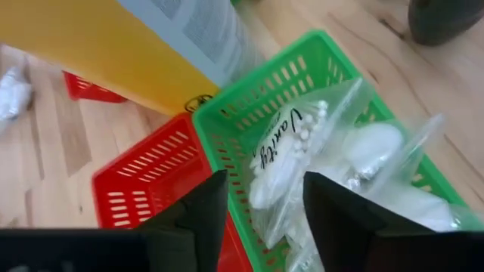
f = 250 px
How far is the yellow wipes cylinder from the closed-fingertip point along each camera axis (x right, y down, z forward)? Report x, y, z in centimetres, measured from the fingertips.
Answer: (-7.5, -6.4, 0.2)
